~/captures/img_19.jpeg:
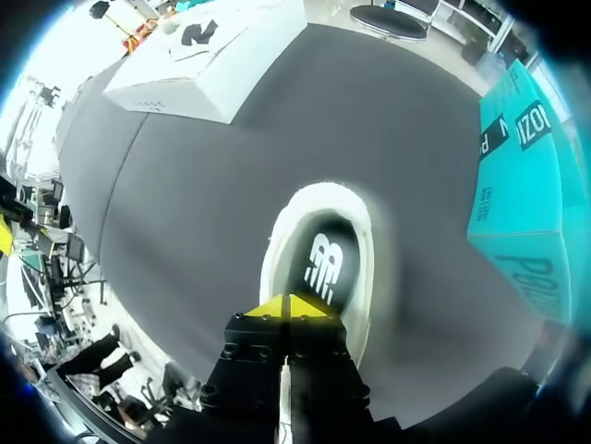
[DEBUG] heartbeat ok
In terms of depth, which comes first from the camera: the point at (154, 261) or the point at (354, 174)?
the point at (354, 174)
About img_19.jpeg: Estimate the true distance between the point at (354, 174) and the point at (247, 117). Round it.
approx. 16 cm
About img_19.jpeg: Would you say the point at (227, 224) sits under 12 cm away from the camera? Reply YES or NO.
NO
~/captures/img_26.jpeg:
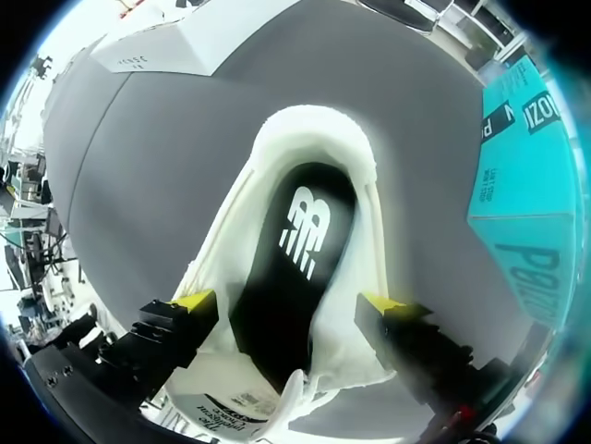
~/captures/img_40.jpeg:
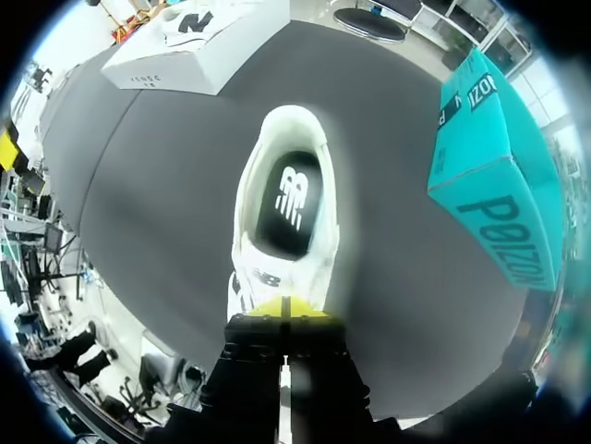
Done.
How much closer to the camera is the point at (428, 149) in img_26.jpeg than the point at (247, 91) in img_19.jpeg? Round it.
7 cm
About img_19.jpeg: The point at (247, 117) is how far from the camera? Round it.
approx. 24 cm
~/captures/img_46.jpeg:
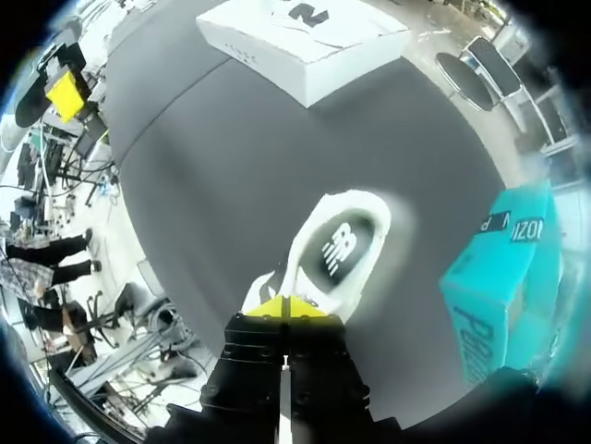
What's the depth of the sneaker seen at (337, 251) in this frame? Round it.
approx. 22 cm
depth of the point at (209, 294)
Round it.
approx. 28 cm
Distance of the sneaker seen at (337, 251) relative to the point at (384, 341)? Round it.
approx. 19 cm
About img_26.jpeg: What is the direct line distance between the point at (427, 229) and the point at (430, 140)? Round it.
approx. 10 cm
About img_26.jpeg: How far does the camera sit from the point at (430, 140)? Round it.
approx. 16 cm
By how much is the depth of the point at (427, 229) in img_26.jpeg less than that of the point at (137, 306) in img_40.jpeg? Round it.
7 cm
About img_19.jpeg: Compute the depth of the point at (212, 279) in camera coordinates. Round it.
approx. 23 cm
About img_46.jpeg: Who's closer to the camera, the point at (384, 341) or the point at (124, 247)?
the point at (384, 341)
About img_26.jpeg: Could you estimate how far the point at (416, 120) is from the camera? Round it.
approx. 16 cm
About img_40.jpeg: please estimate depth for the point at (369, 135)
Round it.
approx. 24 cm
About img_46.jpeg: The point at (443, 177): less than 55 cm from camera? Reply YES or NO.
YES
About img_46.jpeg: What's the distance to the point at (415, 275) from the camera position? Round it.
approx. 25 cm
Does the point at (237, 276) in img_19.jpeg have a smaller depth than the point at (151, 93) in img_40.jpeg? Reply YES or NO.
YES
